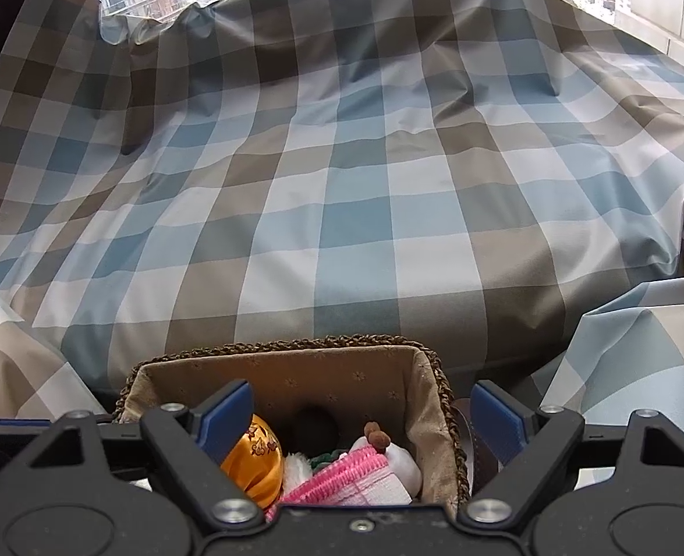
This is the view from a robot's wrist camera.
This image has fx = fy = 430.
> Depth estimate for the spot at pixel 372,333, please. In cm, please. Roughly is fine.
31 centimetres
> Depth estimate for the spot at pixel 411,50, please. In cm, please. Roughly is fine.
58 centimetres
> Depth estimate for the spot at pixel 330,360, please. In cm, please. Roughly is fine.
30 centimetres
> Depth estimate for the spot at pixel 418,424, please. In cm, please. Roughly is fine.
27 centimetres
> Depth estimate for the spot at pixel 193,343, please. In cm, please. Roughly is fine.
33 centimetres
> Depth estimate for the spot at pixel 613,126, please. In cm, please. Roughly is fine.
43 centimetres
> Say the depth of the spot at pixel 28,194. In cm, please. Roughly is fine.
58 centimetres
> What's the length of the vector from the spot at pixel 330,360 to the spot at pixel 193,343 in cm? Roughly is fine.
12 centimetres
